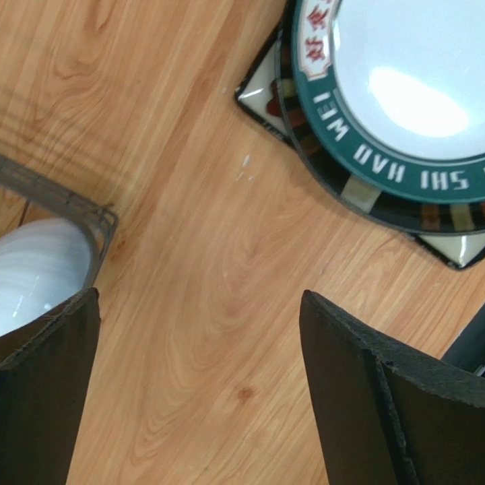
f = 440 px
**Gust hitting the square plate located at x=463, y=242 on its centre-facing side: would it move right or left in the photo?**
Right.

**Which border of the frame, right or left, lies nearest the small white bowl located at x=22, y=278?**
Left.

